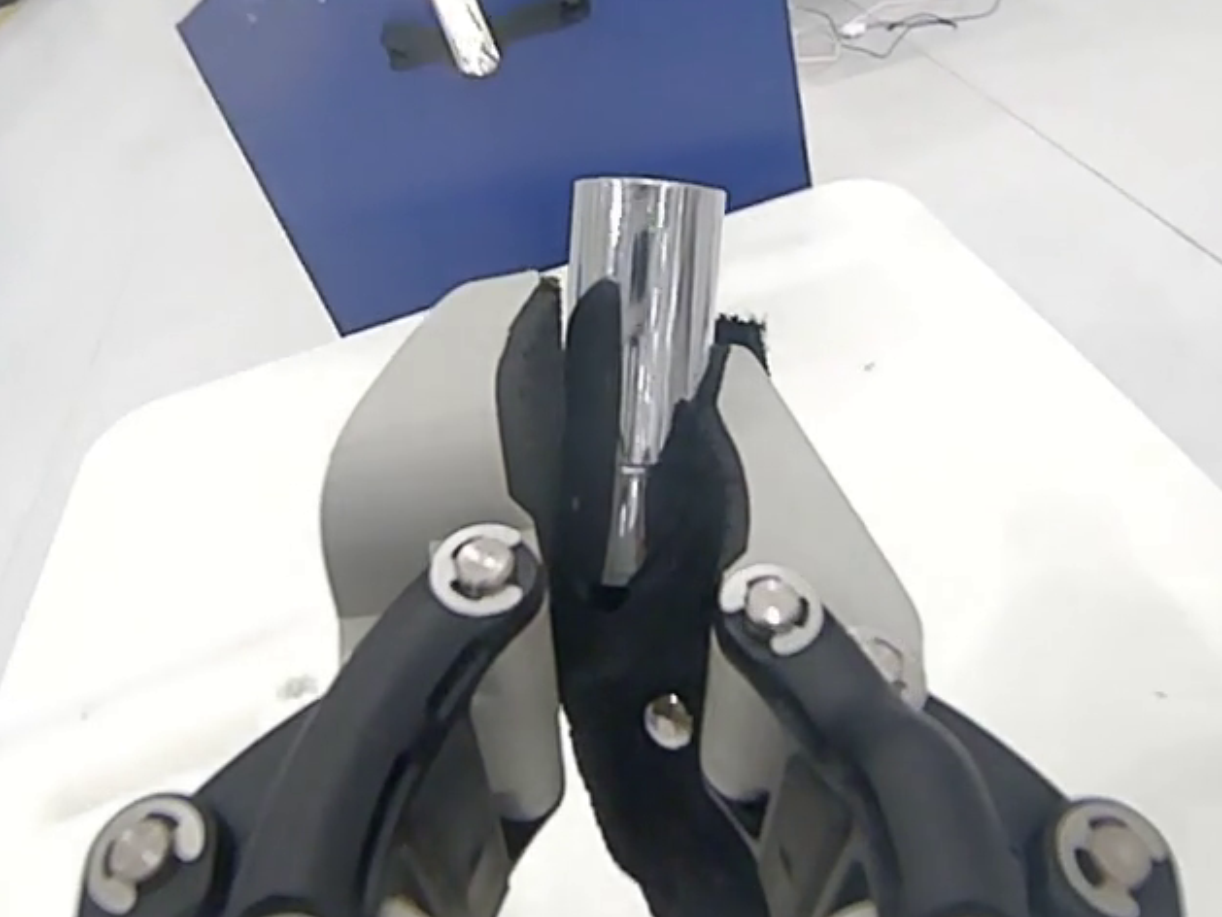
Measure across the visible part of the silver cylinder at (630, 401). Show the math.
Actual size ≈ 5.1 cm
Endpoints: (615, 584), (650, 179)
Size in pixels = √((650 − 615)² + (584 − 179)²) = 407 px
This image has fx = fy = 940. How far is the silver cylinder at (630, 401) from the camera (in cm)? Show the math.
Depth = focal length × actual size / size in pixels = 940 × 5.1 / 407 = 11.8 cm
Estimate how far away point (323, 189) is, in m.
0.70
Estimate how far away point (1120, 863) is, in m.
0.07
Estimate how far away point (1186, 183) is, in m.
1.61
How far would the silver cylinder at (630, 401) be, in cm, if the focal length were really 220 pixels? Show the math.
Depth = focal length × actual size / size in pixels = 220 × 5.1 / 407 = 2.8 cm
